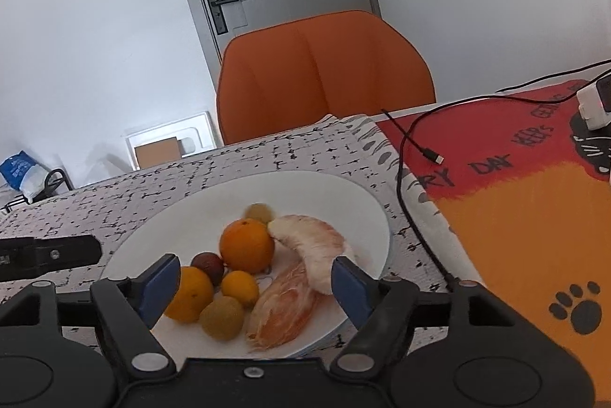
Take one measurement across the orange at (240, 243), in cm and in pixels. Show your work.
True span ≈ 3.8 cm
Endpoints: (220, 240), (273, 249)
Apparent span = √((273 - 220)² + (249 - 240)²) = 54 px
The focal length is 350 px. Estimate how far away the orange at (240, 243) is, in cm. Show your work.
Distance from the camera = focal length × true span / apparent span = 350 × 3.8 / 54 = 24.6 cm
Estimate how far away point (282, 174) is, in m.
0.31
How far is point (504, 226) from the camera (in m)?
0.22
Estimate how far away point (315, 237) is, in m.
0.22
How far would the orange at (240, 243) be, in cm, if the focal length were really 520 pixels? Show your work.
Distance from the camera = focal length × true span / apparent span = 520 × 3.8 / 54 = 36.6 cm
